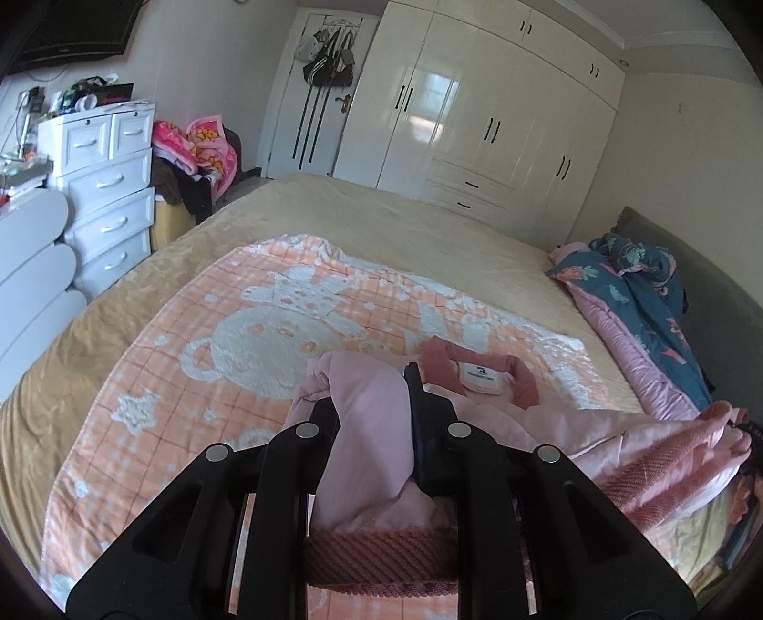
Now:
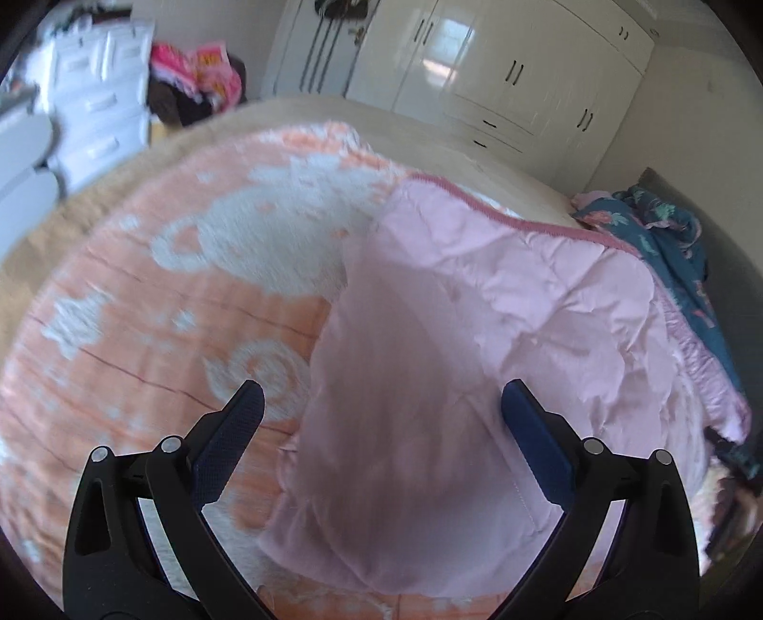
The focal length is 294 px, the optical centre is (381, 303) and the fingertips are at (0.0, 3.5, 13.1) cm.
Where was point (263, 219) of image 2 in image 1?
[255, 339]
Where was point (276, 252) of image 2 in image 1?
[264, 366]
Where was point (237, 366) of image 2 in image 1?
[243, 443]
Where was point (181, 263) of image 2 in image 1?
[202, 375]
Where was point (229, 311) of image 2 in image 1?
[236, 410]
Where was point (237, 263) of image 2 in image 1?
[239, 376]
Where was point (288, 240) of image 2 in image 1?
[272, 356]
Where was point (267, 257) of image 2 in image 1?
[258, 371]
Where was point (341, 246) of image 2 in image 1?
[309, 358]
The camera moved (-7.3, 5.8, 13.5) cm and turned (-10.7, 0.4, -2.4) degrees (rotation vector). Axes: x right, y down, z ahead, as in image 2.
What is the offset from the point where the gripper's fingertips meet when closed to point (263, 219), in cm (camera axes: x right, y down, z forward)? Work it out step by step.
Match in image 1: (255, 339)
Lens distortion: too large to triangulate
Depth ≈ 29.4 cm
Right of the camera ≈ -12.9 cm
Down from the camera ≈ -9.3 cm
From the fingertips = (right, down, depth) − fingertips = (-12.9, -9.3, 29.4) − (0.0, 3.5, 13.1) = (-12.9, -12.8, 16.3) cm
Between the fingers? no
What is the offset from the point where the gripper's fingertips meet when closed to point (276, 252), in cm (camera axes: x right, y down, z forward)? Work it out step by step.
Match in image 1: (264, 366)
Lens distortion: too large to triangulate
Depth ≈ 26.8 cm
Right of the camera ≈ -10.1 cm
Down from the camera ≈ -5.0 cm
From the fingertips = (right, down, depth) − fingertips = (-10.1, -5.0, 26.8) − (0.0, 3.5, 13.1) = (-10.1, -8.5, 13.7) cm
Between the fingers? no
